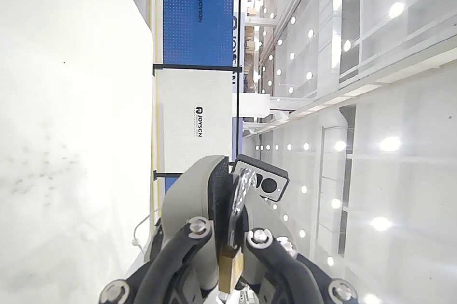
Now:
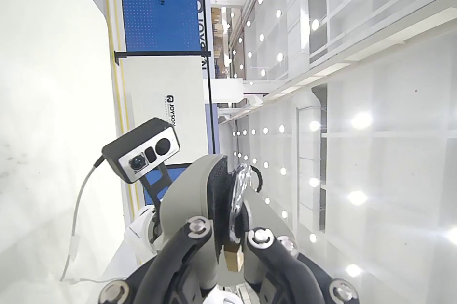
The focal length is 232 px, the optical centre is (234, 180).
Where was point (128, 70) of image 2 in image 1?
[163, 81]
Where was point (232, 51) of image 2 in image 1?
[262, 68]
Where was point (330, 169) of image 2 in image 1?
[354, 192]
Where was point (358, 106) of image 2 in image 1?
[387, 129]
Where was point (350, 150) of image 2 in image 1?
[376, 173]
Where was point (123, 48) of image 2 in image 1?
[160, 61]
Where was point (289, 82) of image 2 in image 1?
[316, 101]
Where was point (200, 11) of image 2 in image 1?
[234, 28]
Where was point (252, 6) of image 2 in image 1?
[284, 25]
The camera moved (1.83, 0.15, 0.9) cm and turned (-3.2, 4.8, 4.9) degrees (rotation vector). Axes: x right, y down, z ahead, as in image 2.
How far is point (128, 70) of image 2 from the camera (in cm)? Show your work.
Match in image 1: (163, 81)
Lens distortion: small
Corrected for the turn = (163, 81) rotated by (3.2, -4.8, -4.9) degrees = (130, 70)
Shift in x = 130 - 128 = 2 px, too small to triangulate
Depth by eye: about 279.1 cm
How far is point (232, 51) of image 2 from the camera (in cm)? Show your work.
Match in image 1: (262, 68)
Lens distortion: small
Corrected for the turn = (262, 68) rotated by (3.2, -4.8, -4.9) degrees = (233, 51)
Shift in x = 233 - 232 = 1 px, too small to triangulate
Depth by eye: about 668.5 cm
